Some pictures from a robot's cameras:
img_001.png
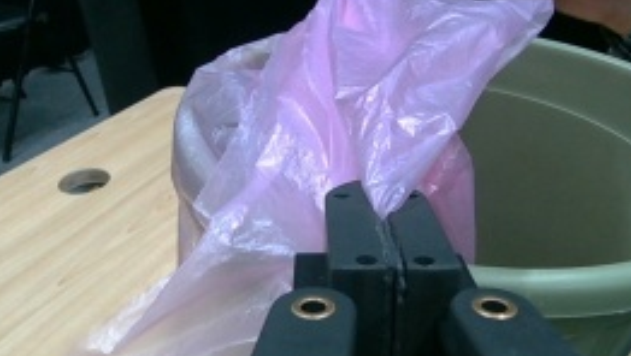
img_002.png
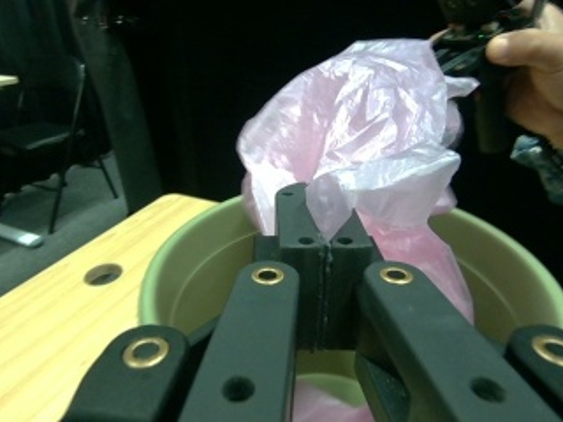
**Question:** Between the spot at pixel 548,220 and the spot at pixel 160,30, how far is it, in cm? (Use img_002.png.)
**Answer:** 138.9 cm

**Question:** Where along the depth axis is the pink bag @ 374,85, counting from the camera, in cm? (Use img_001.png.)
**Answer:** 15.4 cm

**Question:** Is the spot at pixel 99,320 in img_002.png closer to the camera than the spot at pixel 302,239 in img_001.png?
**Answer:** no

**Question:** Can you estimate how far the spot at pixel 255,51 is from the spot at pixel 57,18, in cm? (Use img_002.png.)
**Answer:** 171.3 cm

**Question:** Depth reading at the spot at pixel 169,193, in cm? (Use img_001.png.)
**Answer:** 51.7 cm

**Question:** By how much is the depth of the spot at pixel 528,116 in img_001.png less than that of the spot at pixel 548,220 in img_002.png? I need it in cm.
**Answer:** 77.7 cm

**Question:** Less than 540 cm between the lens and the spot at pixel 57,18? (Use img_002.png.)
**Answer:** yes

